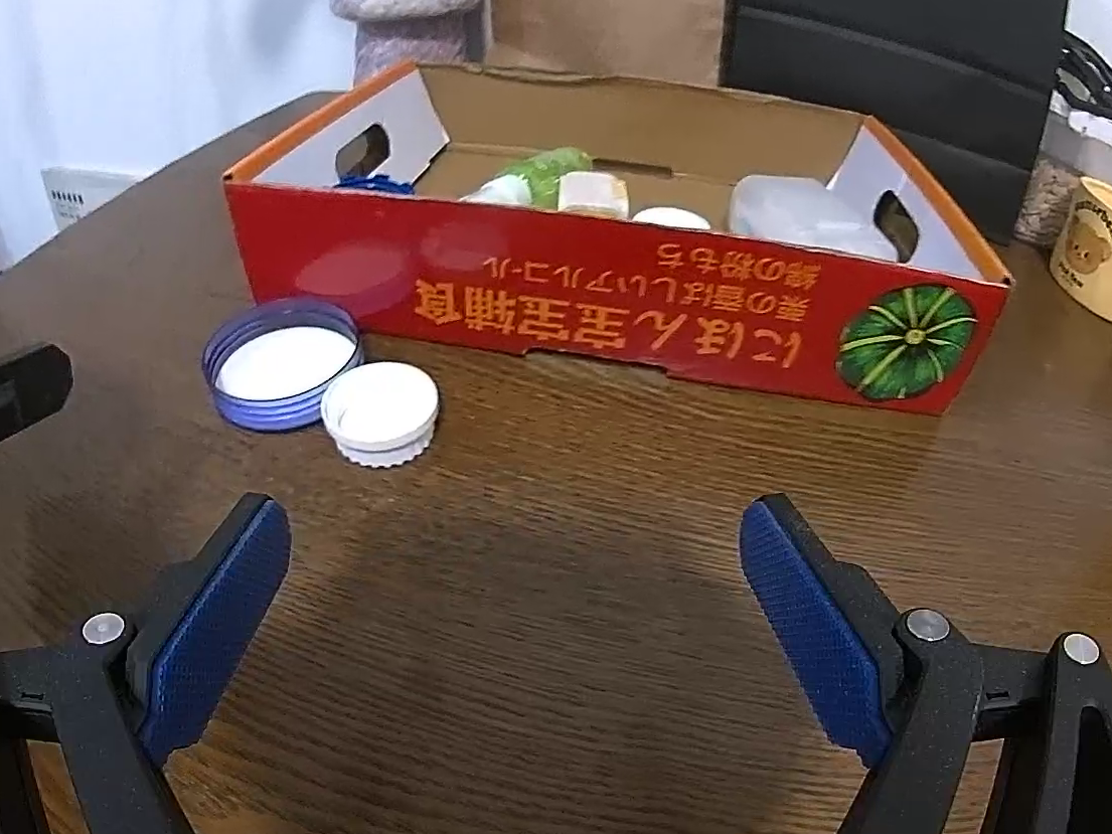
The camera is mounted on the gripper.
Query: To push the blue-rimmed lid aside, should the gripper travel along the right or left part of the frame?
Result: left
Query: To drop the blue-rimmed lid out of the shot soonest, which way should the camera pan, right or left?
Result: right
